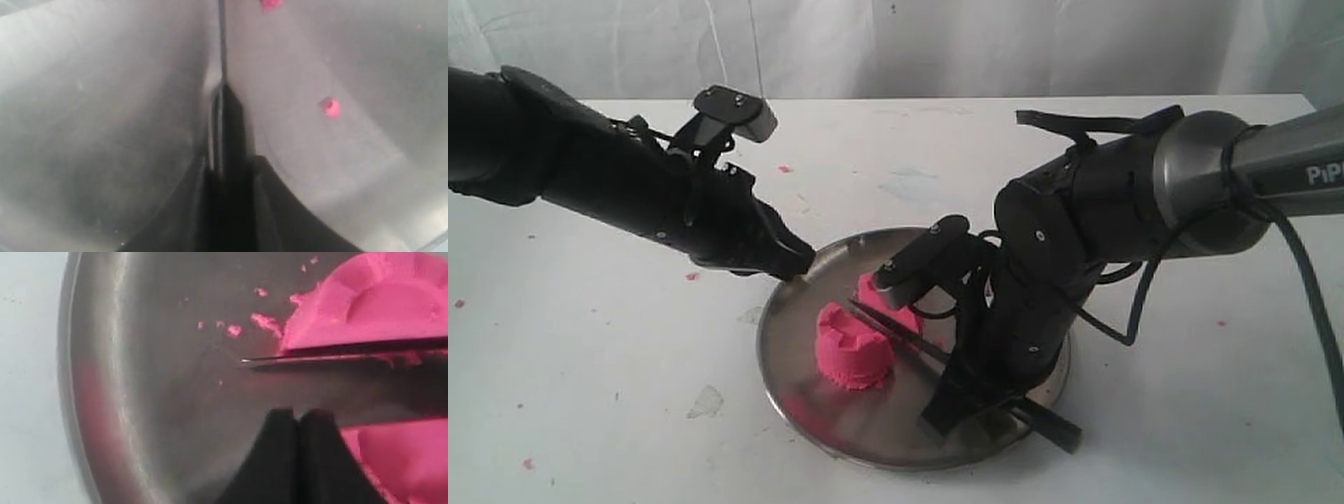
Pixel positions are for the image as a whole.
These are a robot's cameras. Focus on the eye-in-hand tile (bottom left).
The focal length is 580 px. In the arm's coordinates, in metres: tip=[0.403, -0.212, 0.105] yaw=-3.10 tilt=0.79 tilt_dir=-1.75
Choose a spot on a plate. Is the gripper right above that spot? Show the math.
Plate: at (151, 276)
Where the gripper would land: (241, 489)
Gap right in the picture ≈ -0.036 m
Gap up in the picture ≈ 0.071 m
Picture right, in the arm's axes = (cos(yaw), sin(yaw)) = (cos(-3.10), sin(-3.10)) = (-0.999, -0.042)
Picture up, in the arm's axes = (-sin(yaw), cos(yaw)) = (0.042, -0.999)
Move = gap right * picture right + gap up * picture up = -0.036 * (-0.999, -0.042) + 0.071 * (0.042, -0.999) = (0.039, -0.069) m
Target = tip + move = (0.403, -0.212) + (0.039, -0.069) = (0.442, -0.281) m
Distance to move = sqrt(0.039^2 + (-0.069)^2) = 0.079 m
Lined up (within 0.02 m)? 0.079 >= 0.02, so no
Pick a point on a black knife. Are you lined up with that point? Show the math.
Black knife: at (389, 348)
Where the gripper would land: (241, 489)
Gap right in the picture ≈ 0.050 m
Gap up in the picture ≈ 0.048 m
Picture right, in the arm's axes = (cos(yaw), sin(yaw)) = (cos(-3.10), sin(-3.10)) = (-0.999, -0.042)
Picture up, in the arm's axes = (-sin(yaw), cos(yaw)) = (0.042, -0.999)
Move = gap right * picture right + gap up * picture up = 0.050 * (-0.999, -0.042) + 0.048 * (0.042, -0.999) = (-0.048, -0.050) m
Target = tip + move = (0.403, -0.212) + (-0.048, -0.050) = (0.355, -0.262) m
Distance to move = sqrt((-0.048)^2 + (-0.050)^2) = 0.069 m
Lined up (within 0.02 m)? 0.069 >= 0.02, so no
